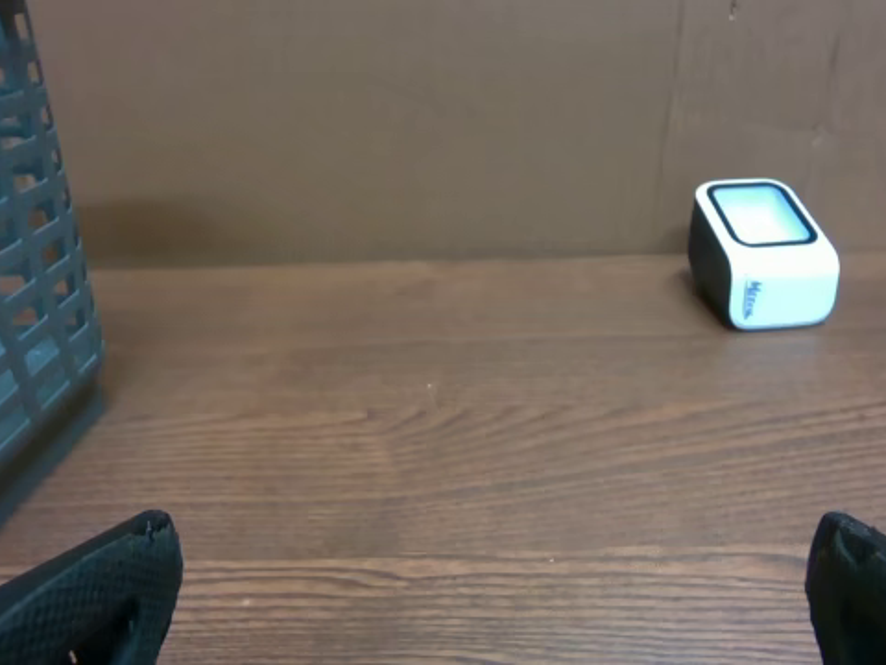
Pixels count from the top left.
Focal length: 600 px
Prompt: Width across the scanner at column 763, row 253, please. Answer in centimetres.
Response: I'd estimate 11.4 centimetres.

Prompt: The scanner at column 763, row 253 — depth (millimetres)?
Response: The camera is 461 millimetres from the scanner at column 763, row 253.

